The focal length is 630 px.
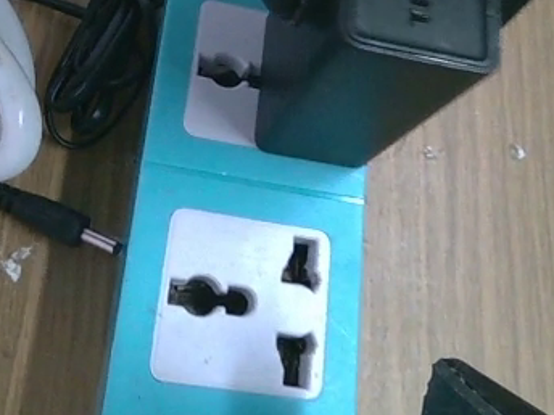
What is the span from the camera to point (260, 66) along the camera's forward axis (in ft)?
0.460

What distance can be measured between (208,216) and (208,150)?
0.56 inches

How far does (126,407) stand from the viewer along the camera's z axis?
0.114 metres

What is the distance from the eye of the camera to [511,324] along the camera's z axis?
176 millimetres

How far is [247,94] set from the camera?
13.7 centimetres

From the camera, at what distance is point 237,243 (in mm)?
128

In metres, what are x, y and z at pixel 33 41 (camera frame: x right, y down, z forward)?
(-0.064, -0.044, 0.157)

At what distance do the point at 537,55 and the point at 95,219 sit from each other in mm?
144

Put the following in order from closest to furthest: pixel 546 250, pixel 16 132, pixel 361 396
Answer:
pixel 16 132 → pixel 361 396 → pixel 546 250

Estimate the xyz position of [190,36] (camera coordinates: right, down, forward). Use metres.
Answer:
(-0.019, -0.038, 0.137)

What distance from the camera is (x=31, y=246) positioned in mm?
144

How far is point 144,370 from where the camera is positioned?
116mm

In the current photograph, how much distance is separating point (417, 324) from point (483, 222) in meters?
0.036

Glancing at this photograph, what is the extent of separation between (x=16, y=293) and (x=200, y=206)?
0.166ft

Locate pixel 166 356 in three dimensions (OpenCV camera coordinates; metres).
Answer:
(-0.021, 0.028, 0.118)

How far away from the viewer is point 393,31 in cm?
9.3

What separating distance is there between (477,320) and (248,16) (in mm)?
98

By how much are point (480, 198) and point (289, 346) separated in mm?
84

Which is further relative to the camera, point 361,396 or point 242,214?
point 361,396

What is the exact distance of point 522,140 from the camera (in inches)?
7.60

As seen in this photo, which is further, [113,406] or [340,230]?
[340,230]

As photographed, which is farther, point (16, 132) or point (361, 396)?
point (361, 396)

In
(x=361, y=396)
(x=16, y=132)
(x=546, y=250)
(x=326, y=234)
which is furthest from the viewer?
(x=546, y=250)
